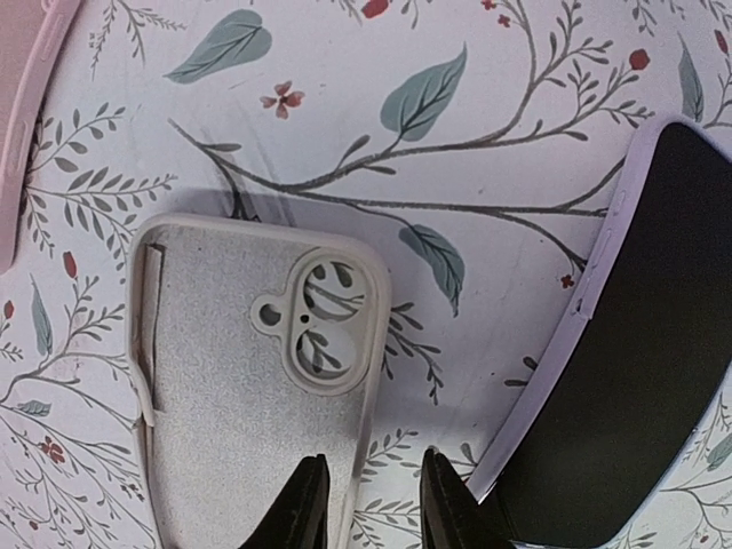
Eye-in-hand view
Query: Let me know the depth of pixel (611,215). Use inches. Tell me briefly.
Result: The distance between the lens and pixel (611,215) is 3.7 in.
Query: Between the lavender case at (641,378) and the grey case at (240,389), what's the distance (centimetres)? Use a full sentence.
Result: As the crow flies, the lavender case at (641,378) to the grey case at (240,389) is 12.3 cm.
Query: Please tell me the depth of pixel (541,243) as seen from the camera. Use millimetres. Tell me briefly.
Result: Pixel (541,243) appears at a camera distance of 102 mm.
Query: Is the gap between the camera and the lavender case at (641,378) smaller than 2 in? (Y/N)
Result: N
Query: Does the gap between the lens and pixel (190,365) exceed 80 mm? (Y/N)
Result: Y
